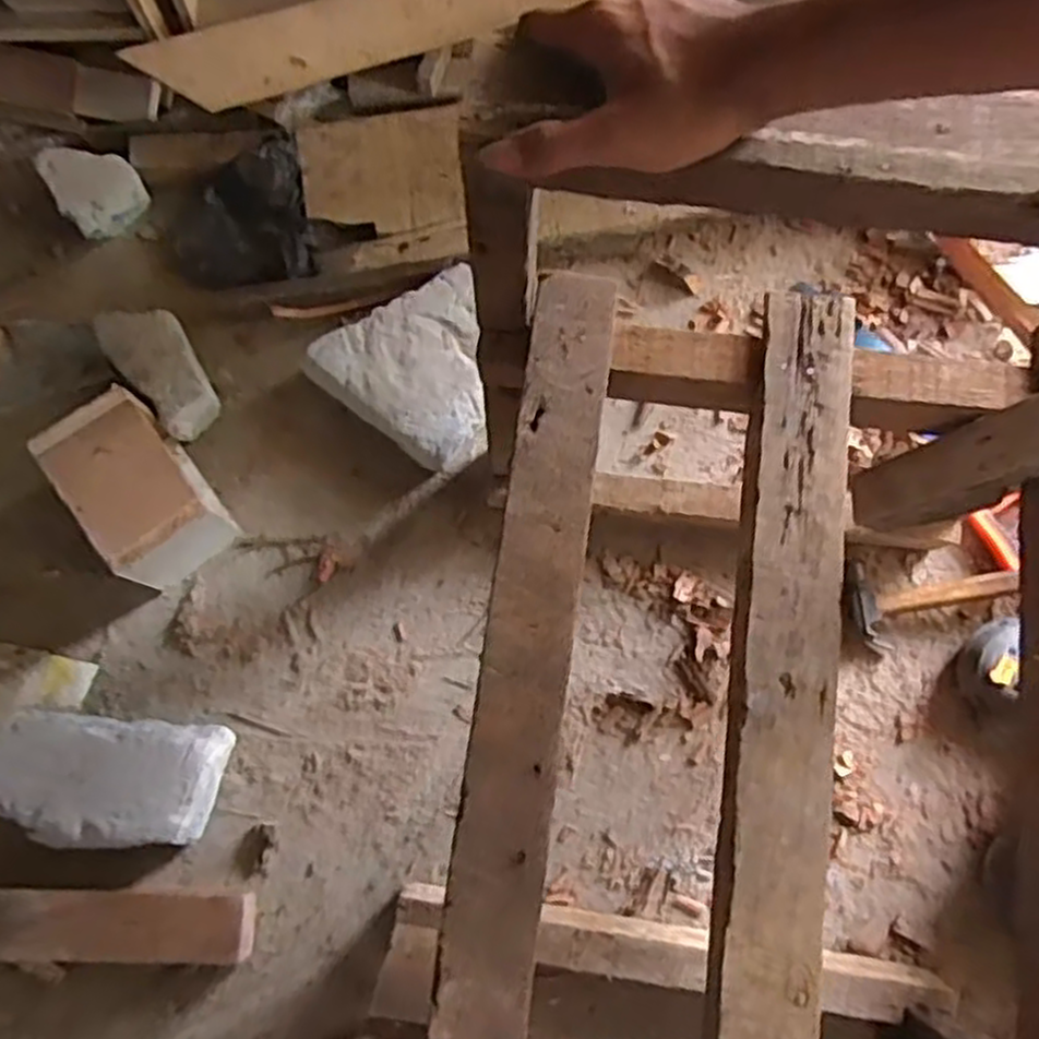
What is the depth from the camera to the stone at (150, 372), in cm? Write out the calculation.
Edge pixels: (99, 313), (194, 440)
Actual span across the view ≈ 17.2 cm
Span in the image = √((194 - 99)² + (440 - 313)²) = 159 px
Focal length ≈ 850 px
Depth = focal length × actual span / span in the image = 850 × 17.2 / 159 = 91.9 cm
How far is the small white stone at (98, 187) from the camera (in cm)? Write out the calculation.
Edge pixels: (33, 158), (148, 207)
Actual span across the view ≈ 14.3 cm
Span in the image = √((148 - 33)² + (207 - 158)²) = 125 px
Depth = focal length × actual span / span in the image = 850 × 14.3 / 125 = 97.2 cm
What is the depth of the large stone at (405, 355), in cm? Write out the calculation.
Edge pixels: (450, 267), (450, 473)
Actual span across the view ≈ 22.3 cm
Span in the image = 473 - 267 = 206 px
Depth = focal length × actual span / span in the image = 850 × 22.3 / 206 = 92.0 cm
